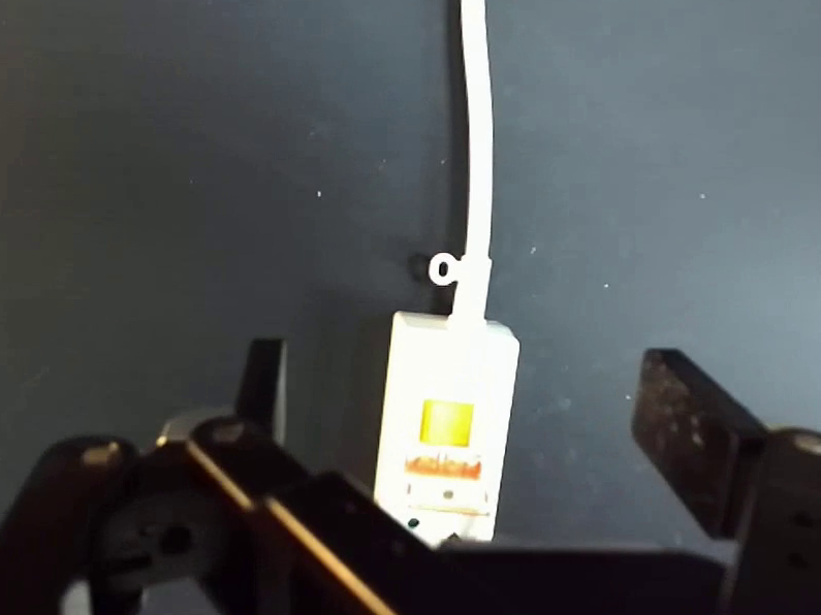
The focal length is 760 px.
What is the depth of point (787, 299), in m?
0.34
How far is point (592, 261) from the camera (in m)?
0.34
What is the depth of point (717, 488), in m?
0.13
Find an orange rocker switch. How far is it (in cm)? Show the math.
Pixel: (446, 422)
Edge pixels: (421, 421), (471, 426)
Span in pixels = sqrt((471 - 421)^2 + (426 - 421)^2) = 50 px
Real span ≈ 2.1 cm
Depth = focal length * real span / span in pixels = 760 * 2.1 / 50 = 31.9 cm
